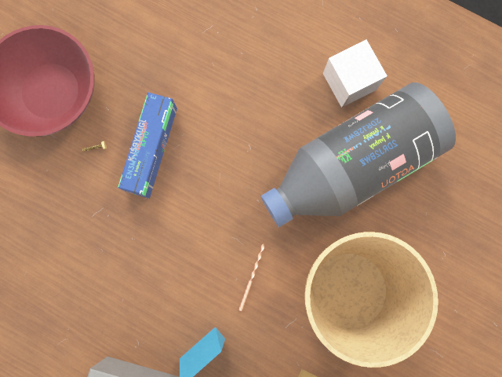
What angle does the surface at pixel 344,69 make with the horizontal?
0°.
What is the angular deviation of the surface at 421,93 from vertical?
57°.
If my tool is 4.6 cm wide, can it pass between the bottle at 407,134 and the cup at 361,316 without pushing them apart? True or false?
False.
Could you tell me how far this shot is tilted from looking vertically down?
8°.
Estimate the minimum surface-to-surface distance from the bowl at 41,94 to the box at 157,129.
4.5 cm.
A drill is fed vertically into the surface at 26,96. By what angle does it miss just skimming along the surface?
89°.
